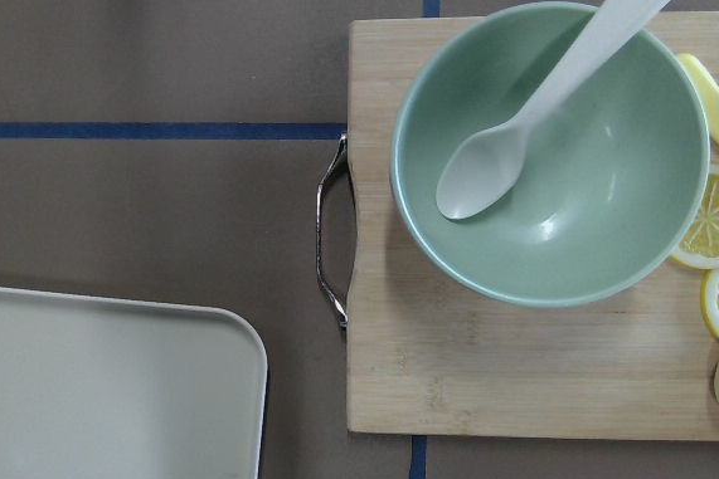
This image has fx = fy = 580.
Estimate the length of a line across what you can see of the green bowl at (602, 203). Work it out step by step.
Real span ≈ 13.5 cm
Edge pixels: (408, 91), (691, 220)
Span in the image = sqrt((691 - 408)^2 + (220 - 91)^2) = 311 px
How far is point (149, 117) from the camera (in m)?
0.358
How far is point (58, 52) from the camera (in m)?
0.361
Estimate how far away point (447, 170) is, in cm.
30.1
